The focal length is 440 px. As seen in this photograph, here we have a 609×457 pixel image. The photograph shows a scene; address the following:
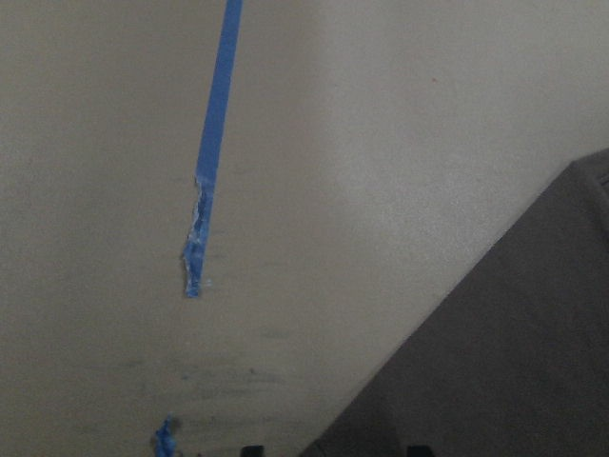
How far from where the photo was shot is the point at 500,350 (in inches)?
7.28

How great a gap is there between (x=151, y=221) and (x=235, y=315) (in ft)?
0.190

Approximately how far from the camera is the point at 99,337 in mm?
171

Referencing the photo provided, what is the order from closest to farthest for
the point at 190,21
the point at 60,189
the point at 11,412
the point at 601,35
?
the point at 11,412, the point at 60,189, the point at 190,21, the point at 601,35

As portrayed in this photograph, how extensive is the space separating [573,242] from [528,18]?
0.172 metres

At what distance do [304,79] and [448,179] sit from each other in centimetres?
9.7

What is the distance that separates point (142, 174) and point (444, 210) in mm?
146

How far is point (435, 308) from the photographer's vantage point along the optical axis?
0.191 meters

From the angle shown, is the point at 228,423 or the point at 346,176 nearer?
the point at 228,423

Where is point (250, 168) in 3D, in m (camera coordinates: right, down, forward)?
(-0.026, -0.030, 0.216)

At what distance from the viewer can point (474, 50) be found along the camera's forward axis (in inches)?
10.87

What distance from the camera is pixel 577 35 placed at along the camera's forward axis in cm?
29.5

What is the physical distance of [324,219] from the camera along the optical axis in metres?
0.207

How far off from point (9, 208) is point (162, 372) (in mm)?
102

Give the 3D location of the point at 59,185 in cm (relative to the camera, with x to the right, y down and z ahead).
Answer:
(-11.1, -2.1, 20.1)

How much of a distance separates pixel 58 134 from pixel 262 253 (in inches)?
4.60

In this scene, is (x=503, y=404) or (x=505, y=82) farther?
(x=505, y=82)

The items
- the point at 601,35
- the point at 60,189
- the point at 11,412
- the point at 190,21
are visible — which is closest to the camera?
the point at 11,412

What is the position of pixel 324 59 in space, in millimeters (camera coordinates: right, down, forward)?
(12, -100, 258)

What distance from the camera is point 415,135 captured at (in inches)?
9.35

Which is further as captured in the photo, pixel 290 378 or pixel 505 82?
pixel 505 82

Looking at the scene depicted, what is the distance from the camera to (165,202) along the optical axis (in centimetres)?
20.2

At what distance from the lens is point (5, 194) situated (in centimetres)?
19.6
